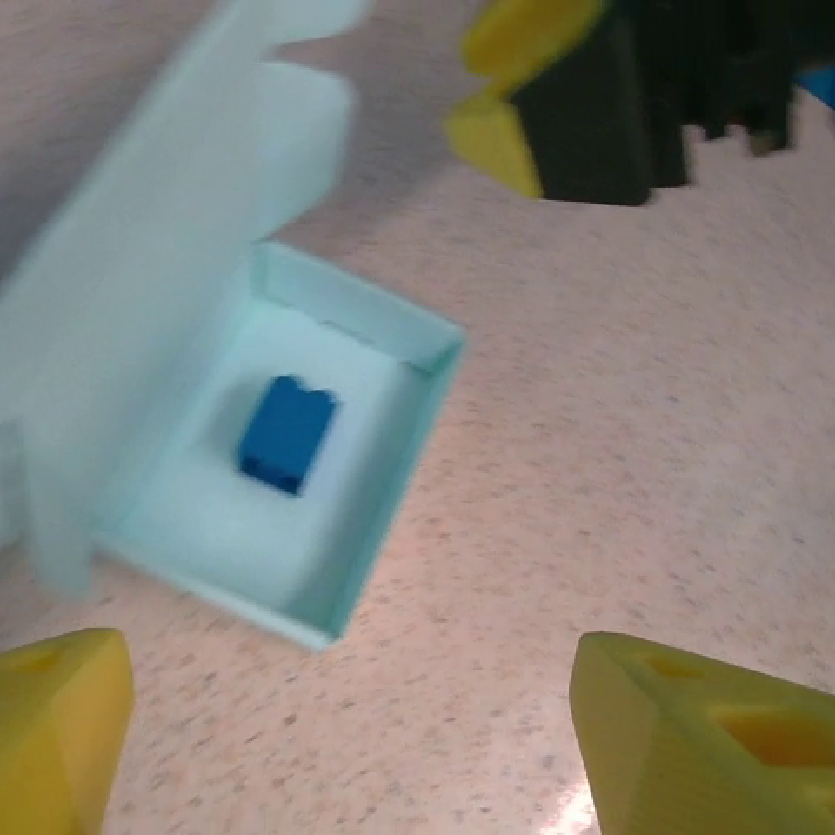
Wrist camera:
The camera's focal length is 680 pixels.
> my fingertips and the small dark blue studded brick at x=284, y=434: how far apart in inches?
The fingertips are 7.7 inches from the small dark blue studded brick at x=284, y=434.
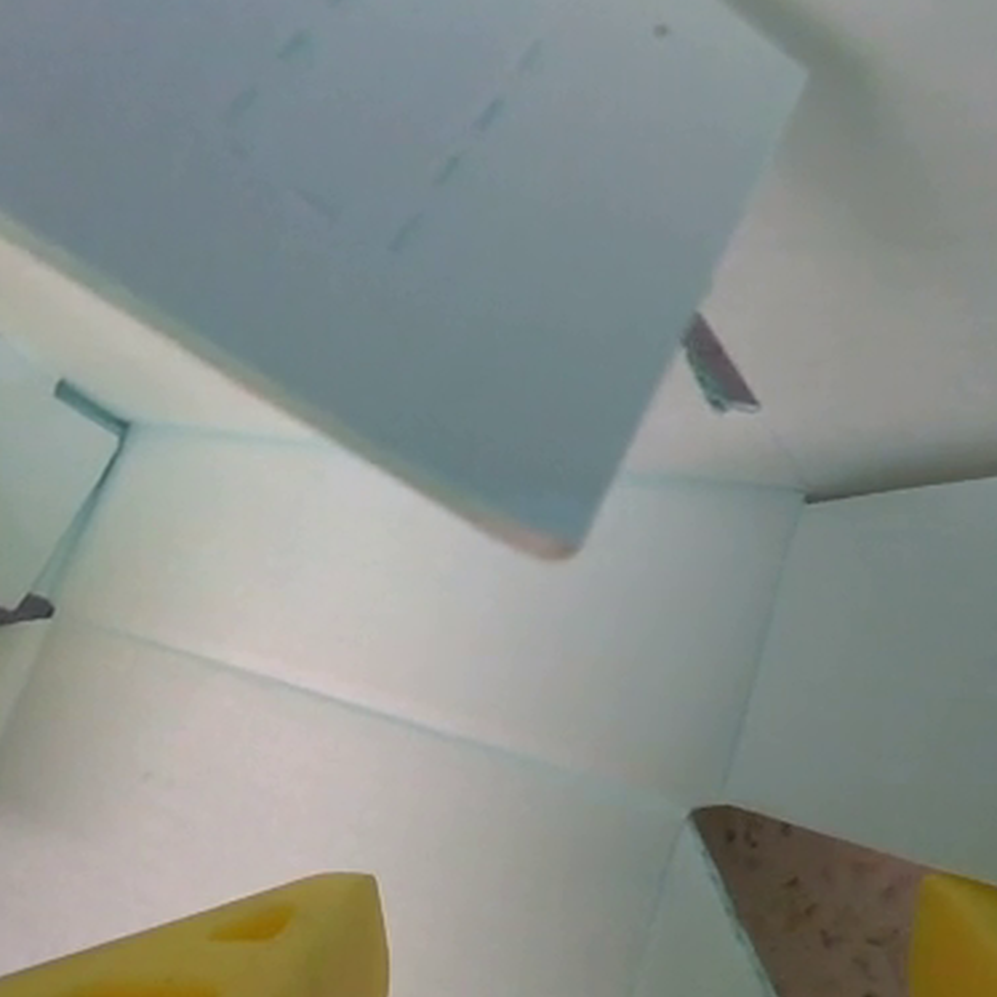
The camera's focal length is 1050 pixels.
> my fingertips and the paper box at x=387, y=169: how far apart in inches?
The fingertips are 2.6 inches from the paper box.
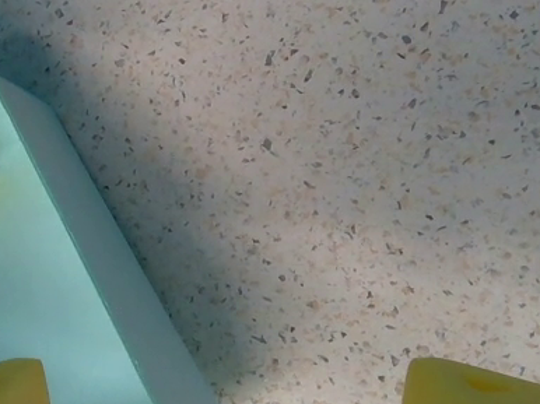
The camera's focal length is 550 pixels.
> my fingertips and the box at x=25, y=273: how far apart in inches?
The fingertips are 5.8 inches from the box.
